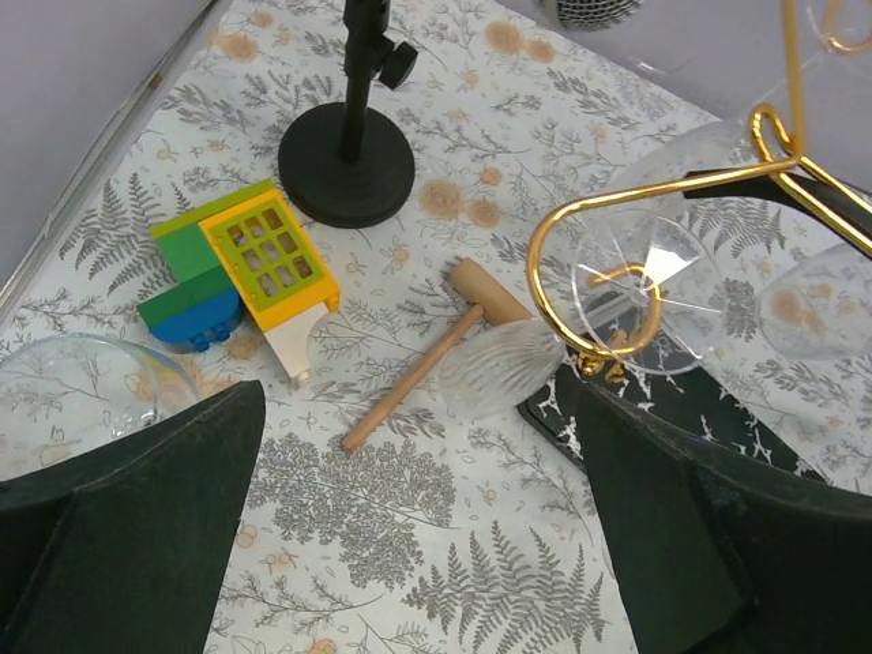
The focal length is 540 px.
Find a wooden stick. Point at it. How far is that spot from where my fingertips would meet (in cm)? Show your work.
Where the fingertips would meet: pixel (420, 396), depth ≈ 14.9 cm
Wooden stick: pixel (374, 418), depth ≈ 39.7 cm
Ahead = object depth - fingertip depth = 39.7 - 14.9 = 24.8 cm
Right of the fingertips ≈ -3.7 cm
Down from the fingertips ≈ 4.6 cm
Total distance = √(ahead² + right² + down²) = √(24.8² + (-3.7)² + 4.6²) = 25.5 cm
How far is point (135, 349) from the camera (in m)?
0.22
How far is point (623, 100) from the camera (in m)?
0.55
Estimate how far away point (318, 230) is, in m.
0.44
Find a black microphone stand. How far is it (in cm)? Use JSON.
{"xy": [346, 162], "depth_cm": 44.0}
